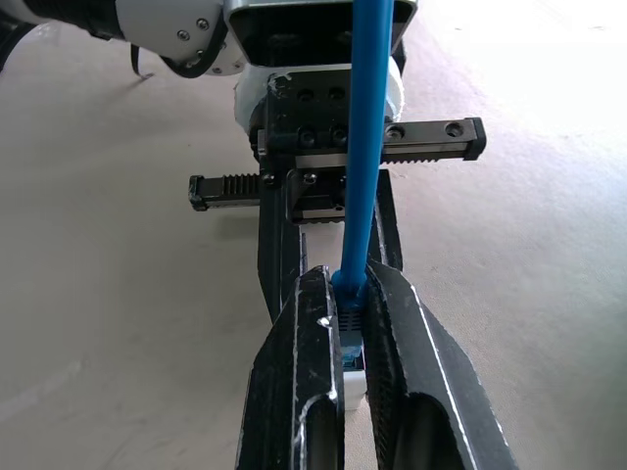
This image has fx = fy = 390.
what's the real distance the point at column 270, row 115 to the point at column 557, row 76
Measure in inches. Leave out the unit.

7.8

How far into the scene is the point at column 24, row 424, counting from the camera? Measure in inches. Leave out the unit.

5.2

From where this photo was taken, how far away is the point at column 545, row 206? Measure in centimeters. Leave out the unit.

17.6

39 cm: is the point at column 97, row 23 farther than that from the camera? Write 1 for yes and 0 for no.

0

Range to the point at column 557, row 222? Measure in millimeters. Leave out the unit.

171

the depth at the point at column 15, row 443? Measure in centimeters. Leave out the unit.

12.9

